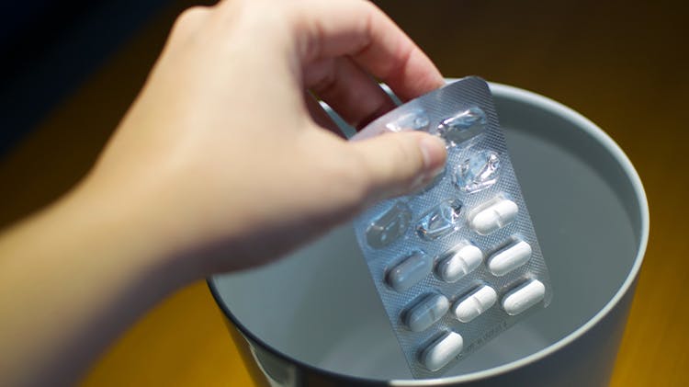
> What is the distance between the camera and the blister pack? Round it. Write numbers in words.
seventeen inches
> Would you say the blister pack is wider than 2 inches? Return a boolean.
true
> What's larger, the blister pack or the oval pill at 426,313?
the blister pack
